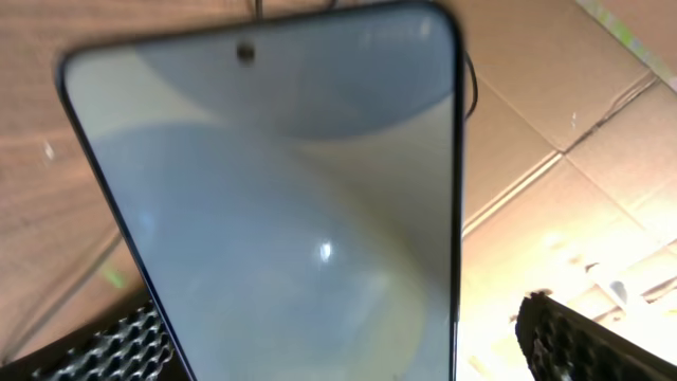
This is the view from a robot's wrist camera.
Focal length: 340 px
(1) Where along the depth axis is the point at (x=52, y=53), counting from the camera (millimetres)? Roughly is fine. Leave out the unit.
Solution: 143
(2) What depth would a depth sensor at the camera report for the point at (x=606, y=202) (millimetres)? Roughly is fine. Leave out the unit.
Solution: 788
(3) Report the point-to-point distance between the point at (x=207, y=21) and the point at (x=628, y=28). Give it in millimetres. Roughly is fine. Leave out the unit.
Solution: 809
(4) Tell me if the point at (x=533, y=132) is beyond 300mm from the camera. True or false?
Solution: true
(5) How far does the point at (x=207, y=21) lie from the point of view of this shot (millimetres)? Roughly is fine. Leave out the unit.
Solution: 205
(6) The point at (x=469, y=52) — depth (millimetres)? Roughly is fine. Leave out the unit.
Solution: 767
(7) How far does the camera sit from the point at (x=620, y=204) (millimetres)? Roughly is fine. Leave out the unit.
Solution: 781
